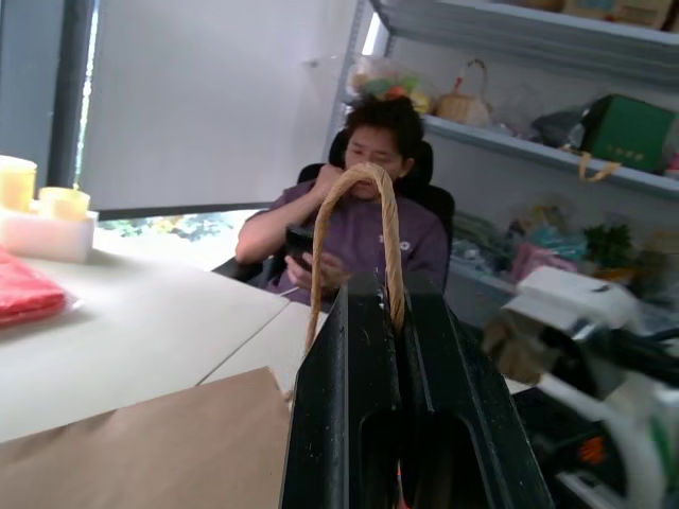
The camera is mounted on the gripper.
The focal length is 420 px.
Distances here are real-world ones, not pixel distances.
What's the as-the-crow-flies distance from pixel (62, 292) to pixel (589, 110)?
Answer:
1443 mm
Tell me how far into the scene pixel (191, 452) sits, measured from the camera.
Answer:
307 mm
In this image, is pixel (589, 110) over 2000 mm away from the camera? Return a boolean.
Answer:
False
